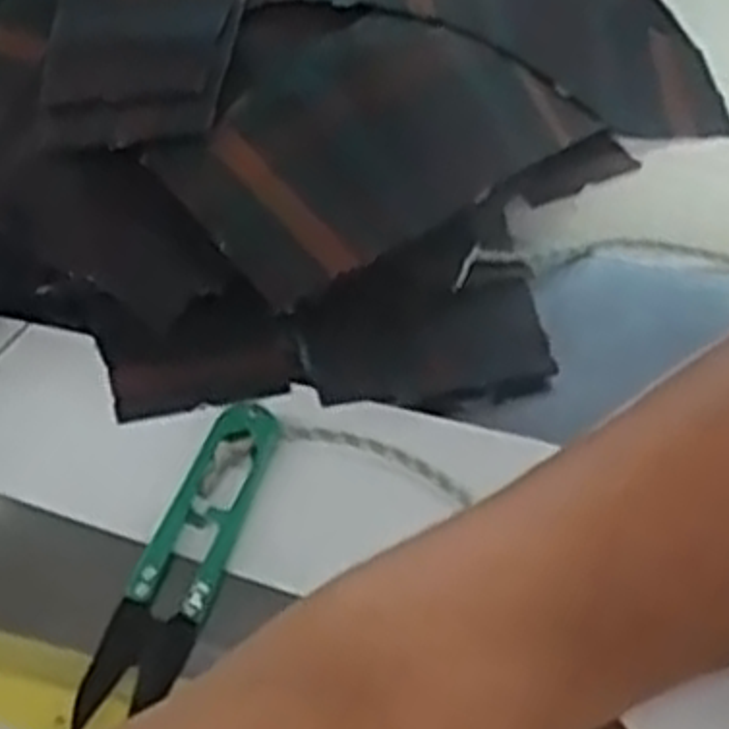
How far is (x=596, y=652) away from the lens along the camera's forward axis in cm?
28.9

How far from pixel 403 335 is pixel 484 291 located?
0.034m

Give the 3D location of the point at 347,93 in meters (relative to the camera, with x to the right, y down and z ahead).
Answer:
(-0.005, -0.085, 0.402)

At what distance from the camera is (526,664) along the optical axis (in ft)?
0.930

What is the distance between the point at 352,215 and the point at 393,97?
0.053 metres

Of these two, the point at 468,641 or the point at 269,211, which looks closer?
the point at 468,641

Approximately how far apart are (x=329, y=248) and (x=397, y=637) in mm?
129

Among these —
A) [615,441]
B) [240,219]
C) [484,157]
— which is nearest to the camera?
[615,441]

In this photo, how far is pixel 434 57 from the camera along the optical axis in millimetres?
431

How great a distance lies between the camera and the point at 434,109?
42.0 centimetres

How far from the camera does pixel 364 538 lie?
36.8cm

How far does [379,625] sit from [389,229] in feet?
0.458

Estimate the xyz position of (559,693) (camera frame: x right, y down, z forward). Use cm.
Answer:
(4.2, 7.0, 28.7)

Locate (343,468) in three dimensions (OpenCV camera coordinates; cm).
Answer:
(-0.6, 3.0, 38.1)

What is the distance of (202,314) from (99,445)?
2.04 inches

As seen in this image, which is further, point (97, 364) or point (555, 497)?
point (97, 364)

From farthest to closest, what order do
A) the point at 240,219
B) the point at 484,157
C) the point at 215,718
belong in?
the point at 484,157 > the point at 240,219 > the point at 215,718

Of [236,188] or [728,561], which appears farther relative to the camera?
[236,188]

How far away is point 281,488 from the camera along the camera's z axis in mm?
374

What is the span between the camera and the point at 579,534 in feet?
0.939

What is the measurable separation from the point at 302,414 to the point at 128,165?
3.63 inches

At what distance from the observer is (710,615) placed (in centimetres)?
29.8

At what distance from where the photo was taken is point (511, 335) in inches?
16.07
